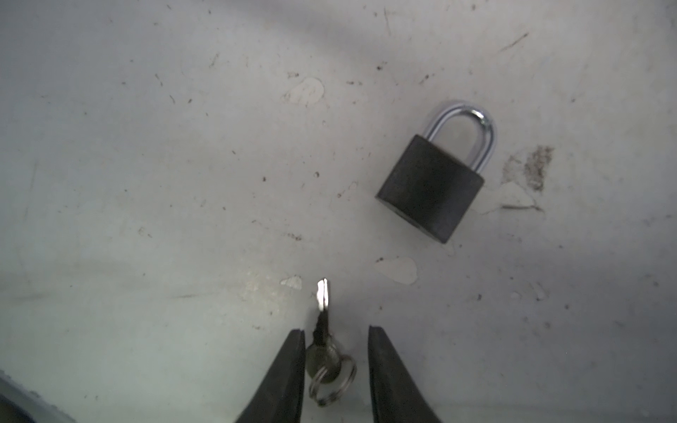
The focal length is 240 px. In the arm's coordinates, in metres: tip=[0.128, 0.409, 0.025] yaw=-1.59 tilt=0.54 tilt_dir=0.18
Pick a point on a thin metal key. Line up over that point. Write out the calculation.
Thin metal key: at (325, 360)
Going straight down, the gripper lands at: (334, 331)
Gap right in the image ≈ -0.004 m
Gap up in the image ≈ -0.009 m
Image right, in the arm's axes = (cos(yaw), sin(yaw)) = (cos(-1.59), sin(-1.59)) = (-0.019, -1.000)
Image up, in the arm's axes = (-sin(yaw), cos(yaw)) = (1.000, -0.019)
Move = gap right × image right + gap up × image up = -0.004 × (-0.019, -1.000) + (-0.009) × (1.000, -0.019) = (-0.009, 0.004) m
Goal = tip + move = (0.128, 0.409) + (-0.009, 0.004) = (0.119, 0.413) m
Length of the move = √((-0.009)² + 0.004²) = 0.010 m
Already lined up (within 0.02 m)? 0.010 < 0.02, so yes
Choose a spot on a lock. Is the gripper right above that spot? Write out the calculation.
Lock: at (431, 187)
Going straight down, the gripper lands at: (334, 331)
Gap right in the image ≈ 0.038 m
Gap up in the image ≈ 0.057 m
Image right, in the arm's axes = (cos(yaw), sin(yaw)) = (cos(-1.59), sin(-1.59)) = (-0.019, -1.000)
Image up, in the arm's axes = (-sin(yaw), cos(yaw)) = (1.000, -0.019)
Move = gap right × image right + gap up × image up = 0.038 × (-0.019, -1.000) + 0.057 × (1.000, -0.019) = (0.056, -0.039) m
Goal = tip + move = (0.128, 0.409) + (0.056, -0.039) = (0.184, 0.370) m
Length of the move = √(0.056² + (-0.039)²) = 0.068 m
Lined up (within 0.02 m)? 0.068 ≥ 0.02, so no
